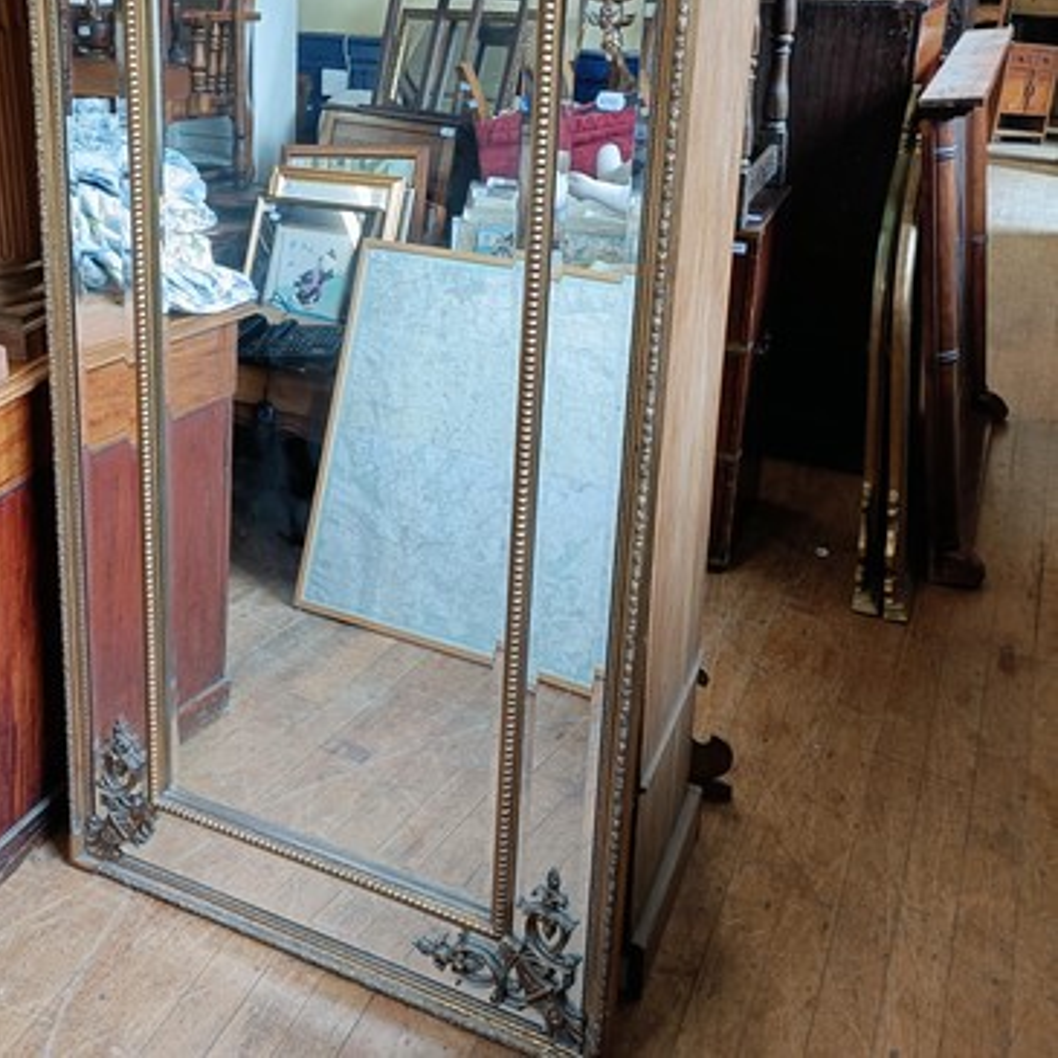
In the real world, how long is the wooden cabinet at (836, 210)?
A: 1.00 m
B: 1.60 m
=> A
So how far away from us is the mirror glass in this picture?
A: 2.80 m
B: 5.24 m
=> A
